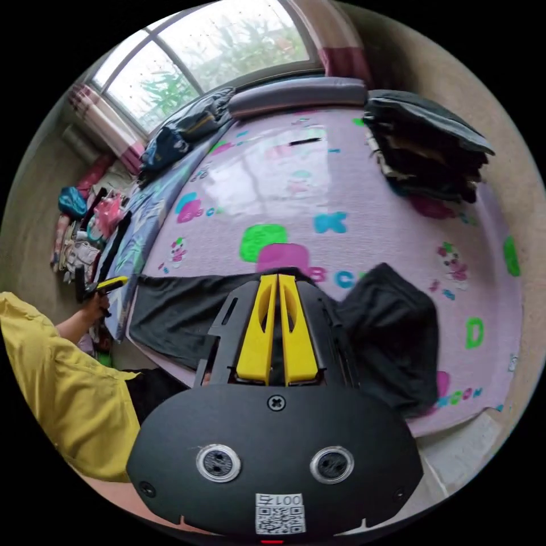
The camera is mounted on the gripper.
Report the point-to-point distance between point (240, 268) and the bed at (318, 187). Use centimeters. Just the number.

39.4

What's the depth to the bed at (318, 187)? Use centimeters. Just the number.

50.8

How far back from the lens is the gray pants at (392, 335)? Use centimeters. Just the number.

29.3

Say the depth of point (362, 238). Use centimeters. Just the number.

41.3

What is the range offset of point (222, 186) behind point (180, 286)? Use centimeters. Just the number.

14.1

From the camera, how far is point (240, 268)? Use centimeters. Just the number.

50.0

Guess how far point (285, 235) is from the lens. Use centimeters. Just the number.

48.8

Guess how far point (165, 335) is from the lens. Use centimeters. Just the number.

50.4

